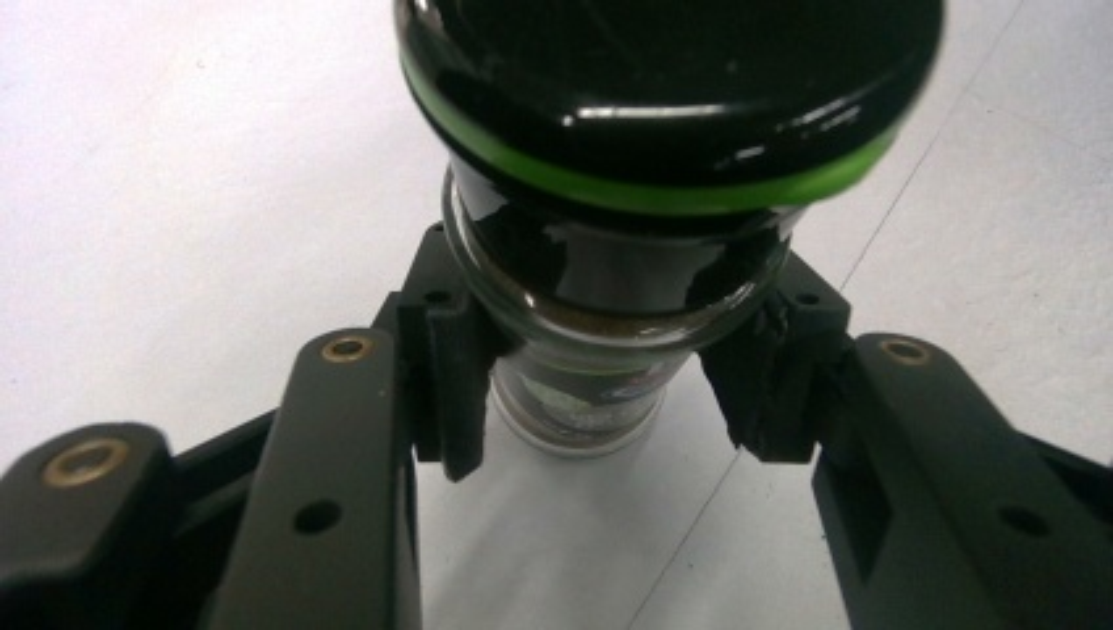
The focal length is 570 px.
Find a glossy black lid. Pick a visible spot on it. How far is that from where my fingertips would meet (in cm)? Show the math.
Where the fingertips would meet: pixel (581, 290), depth ≈ 10.8 cm
Glossy black lid: pixel (681, 95), depth ≈ 3.3 cm
Forward = object depth − fingertip depth = 3.3 − 10.8 = -7.5 cm
Right of the fingertips ≈ 0.3 cm
Down from the fingertips ≈ -0.8 cm
Straight-line distance = √(forward² + right² + down²) = √((-7.5)² + 0.3² + (-0.8)²) = 7.5 cm
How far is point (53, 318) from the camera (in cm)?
14.2
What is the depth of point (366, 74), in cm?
17.7
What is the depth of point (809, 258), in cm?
15.6
